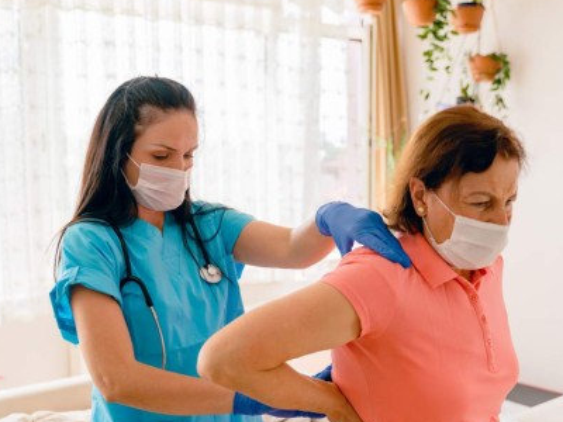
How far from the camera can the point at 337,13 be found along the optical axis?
3.85 m

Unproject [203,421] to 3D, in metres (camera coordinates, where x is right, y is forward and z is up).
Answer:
(-0.14, 1.26, -0.37)

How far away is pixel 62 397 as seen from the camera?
225 centimetres

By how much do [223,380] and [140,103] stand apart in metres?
0.54

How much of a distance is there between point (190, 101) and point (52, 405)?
1.30 metres

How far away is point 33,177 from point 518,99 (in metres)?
2.19

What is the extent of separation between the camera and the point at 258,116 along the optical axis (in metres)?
3.54

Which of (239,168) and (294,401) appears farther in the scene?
(239,168)

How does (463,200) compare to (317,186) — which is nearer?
(463,200)

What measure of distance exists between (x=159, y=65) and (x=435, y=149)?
2314 mm

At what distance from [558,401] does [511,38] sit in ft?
5.89

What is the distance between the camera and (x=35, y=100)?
9.56ft

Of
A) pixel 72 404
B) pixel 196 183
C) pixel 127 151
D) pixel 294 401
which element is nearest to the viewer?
pixel 294 401

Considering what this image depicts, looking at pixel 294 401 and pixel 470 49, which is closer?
pixel 294 401

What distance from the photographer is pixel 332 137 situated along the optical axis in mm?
3986

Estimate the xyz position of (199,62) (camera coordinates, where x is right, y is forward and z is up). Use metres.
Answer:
(-0.37, 3.34, 0.67)

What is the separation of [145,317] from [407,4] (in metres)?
2.65

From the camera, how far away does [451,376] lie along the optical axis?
41.4 inches

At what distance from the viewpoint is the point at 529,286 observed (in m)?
3.37

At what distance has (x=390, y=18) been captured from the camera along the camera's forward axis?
400 centimetres

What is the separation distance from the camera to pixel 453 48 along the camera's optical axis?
146 inches

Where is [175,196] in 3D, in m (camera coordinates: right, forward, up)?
(-0.19, 1.34, 0.03)

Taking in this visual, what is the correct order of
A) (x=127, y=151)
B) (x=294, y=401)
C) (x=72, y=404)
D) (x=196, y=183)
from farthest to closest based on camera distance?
(x=196, y=183)
(x=72, y=404)
(x=127, y=151)
(x=294, y=401)
